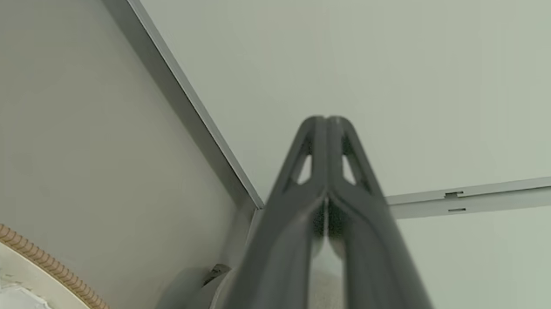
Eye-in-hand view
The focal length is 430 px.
Input: What's the camera depth reading for the spot at pixel 276,22? I need it in cm.
Output: It's roughly 67.0 cm from the lens.
Input: Along the viewing direction, how far away is the spot at pixel 3,235? I need it in cm.
Output: The spot at pixel 3,235 sits about 39.1 cm away.
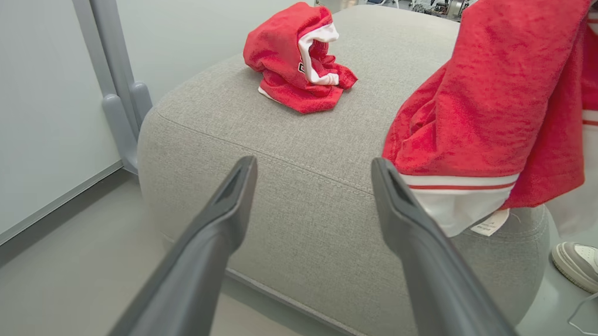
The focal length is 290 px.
Input: What's the camera depth reading for the spot at pixel 301,95? I need it in cm.
Output: It's roughly 37.2 cm from the lens.
Input: Along the viewing direction, how far away is the spot at pixel 306,129? I need it in cm.
Output: The spot at pixel 306,129 sits about 35.7 cm away.
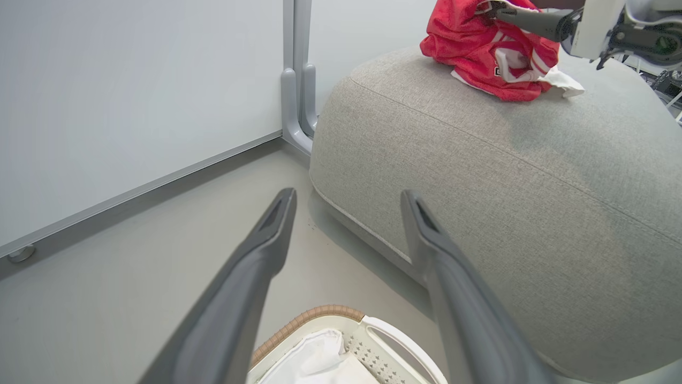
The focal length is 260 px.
Input: What's the camera depth reading for the spot at pixel 358,358? I need it in cm.
Output: It's roughly 35.1 cm from the lens.
Input: Along the viewing direction, how far away is the spot at pixel 487,208? I need it in cm.
Output: The spot at pixel 487,208 sits about 30.9 cm away.
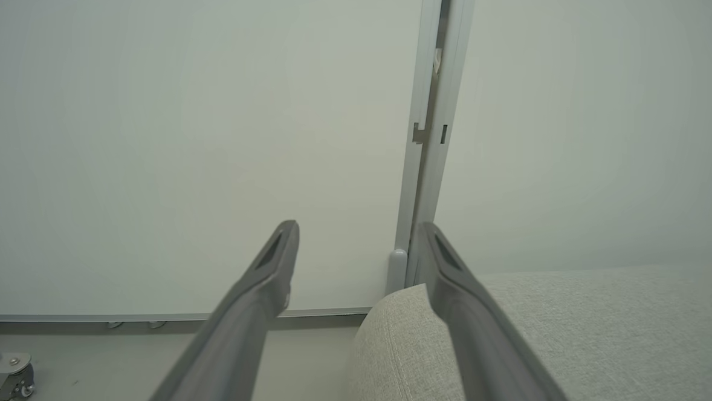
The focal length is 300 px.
Input: What's the camera depth reading for the spot at pixel 387,334? I need it in cm.
Output: It's roughly 31.1 cm from the lens.
Input: Along the viewing direction, how far away is the spot at pixel 519,225? I need it in cm.
Output: The spot at pixel 519,225 sits about 66.9 cm away.
